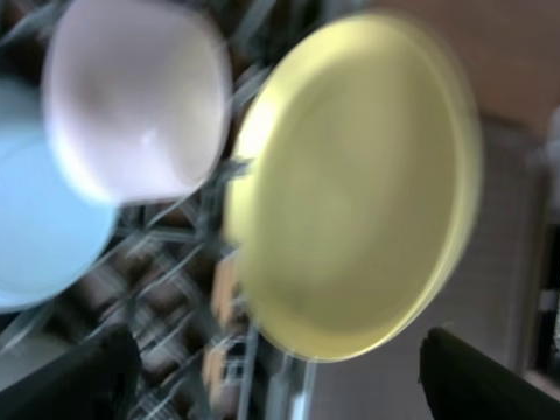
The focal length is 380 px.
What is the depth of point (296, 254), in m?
0.249
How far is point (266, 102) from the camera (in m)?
0.264
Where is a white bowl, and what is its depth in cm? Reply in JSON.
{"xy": [138, 88], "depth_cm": 17.6}
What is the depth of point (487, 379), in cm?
6.8
